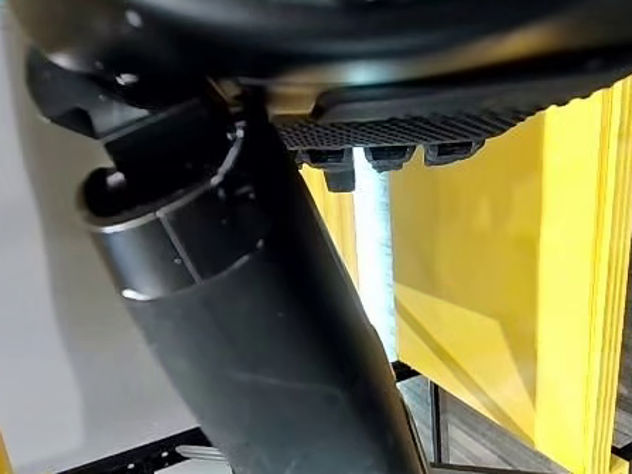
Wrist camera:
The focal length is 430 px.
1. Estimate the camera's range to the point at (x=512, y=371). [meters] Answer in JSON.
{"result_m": 0.658}
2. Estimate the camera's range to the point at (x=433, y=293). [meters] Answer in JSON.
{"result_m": 0.816}
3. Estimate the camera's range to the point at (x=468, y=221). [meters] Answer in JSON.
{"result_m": 0.699}
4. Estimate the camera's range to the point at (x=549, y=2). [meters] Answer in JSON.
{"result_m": 0.052}
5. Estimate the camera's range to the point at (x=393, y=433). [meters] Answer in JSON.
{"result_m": 0.091}
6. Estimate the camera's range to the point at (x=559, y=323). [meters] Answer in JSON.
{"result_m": 0.573}
